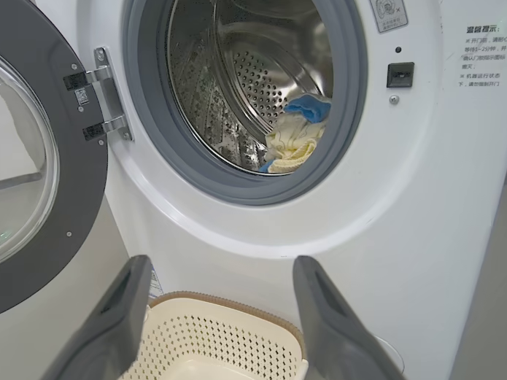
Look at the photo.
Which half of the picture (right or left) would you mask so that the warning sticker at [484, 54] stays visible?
left
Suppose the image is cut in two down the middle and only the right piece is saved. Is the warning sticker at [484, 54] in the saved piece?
yes
